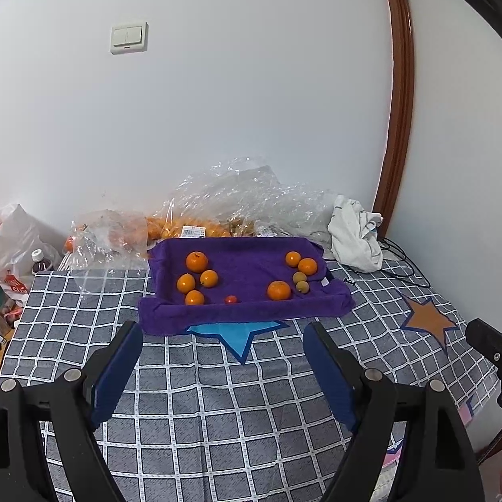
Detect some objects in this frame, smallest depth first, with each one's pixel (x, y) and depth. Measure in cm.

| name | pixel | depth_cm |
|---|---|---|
| orange fruit | [194, 297] | 39.5 |
| orange fruit | [278, 290] | 41.9 |
| orange fruit | [186, 283] | 42.6 |
| orange fruit | [209, 278] | 44.5 |
| orange fruit | [197, 262] | 47.2 |
| orange fruit | [308, 266] | 48.1 |
| clear plastic bag | [107, 243] | 48.3 |
| orange fruit | [292, 259] | 51.0 |
| purple towel | [245, 267] | 51.5 |
| white cloth | [352, 229] | 53.0 |
| clear plastic bag | [240, 196] | 62.5 |

